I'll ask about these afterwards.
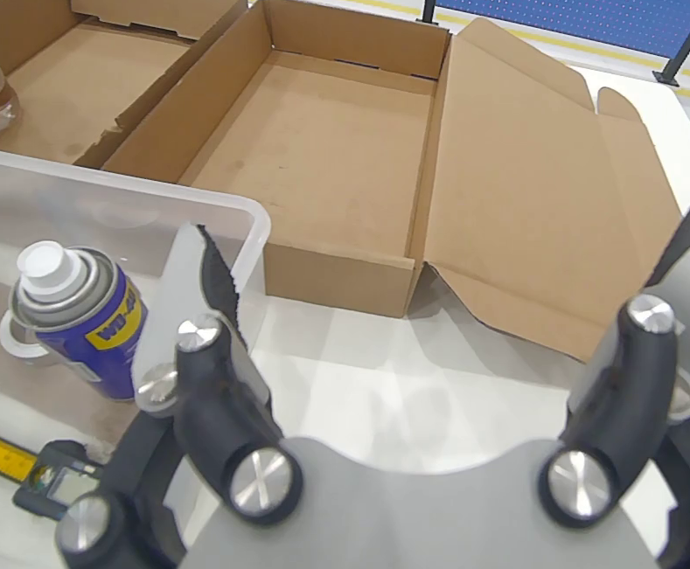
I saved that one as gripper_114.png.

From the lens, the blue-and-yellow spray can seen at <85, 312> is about 203 mm away.
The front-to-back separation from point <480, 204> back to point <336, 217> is 64 mm.
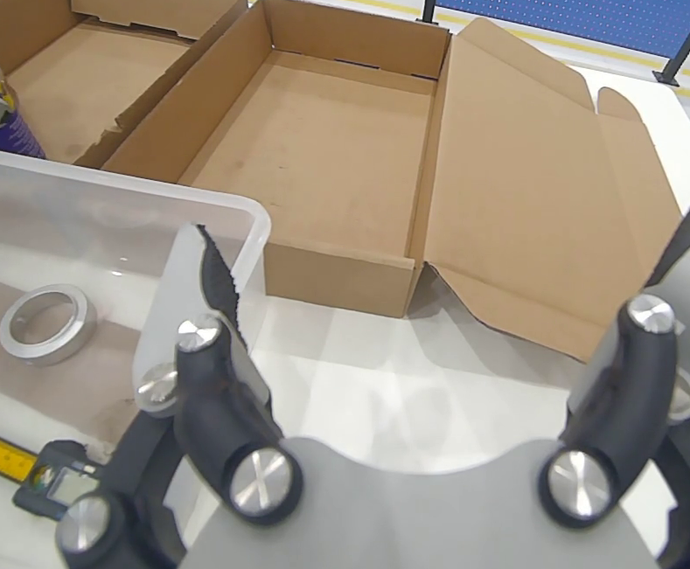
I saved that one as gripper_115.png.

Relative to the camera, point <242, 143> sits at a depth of 393 mm.
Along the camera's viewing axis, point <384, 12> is 2123 mm out.
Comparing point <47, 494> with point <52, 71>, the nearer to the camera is point <47, 494>.
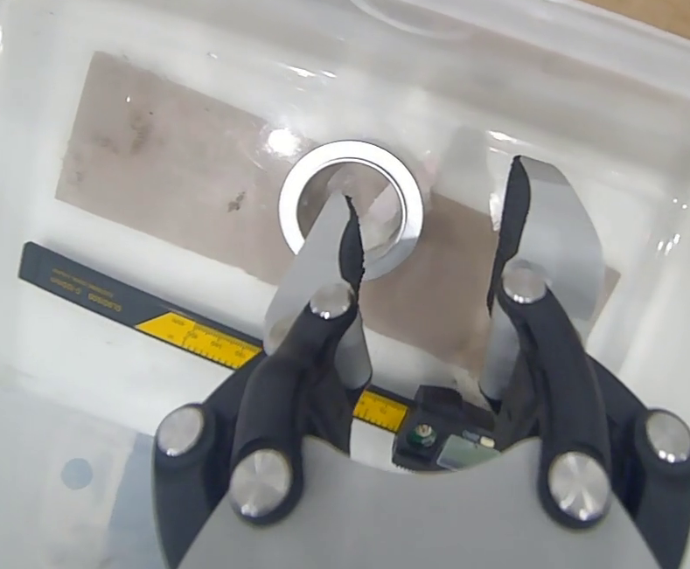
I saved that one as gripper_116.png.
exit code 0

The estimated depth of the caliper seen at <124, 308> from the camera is 180 mm.
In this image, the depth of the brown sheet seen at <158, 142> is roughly 161 mm.
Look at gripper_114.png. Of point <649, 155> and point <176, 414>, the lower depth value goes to point <176, 414>.
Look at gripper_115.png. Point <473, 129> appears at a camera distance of 328 mm.
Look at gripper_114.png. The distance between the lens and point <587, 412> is 72 mm.
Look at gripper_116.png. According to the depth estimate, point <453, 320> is 166 mm from the camera.
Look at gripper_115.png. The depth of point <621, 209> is 352 mm.
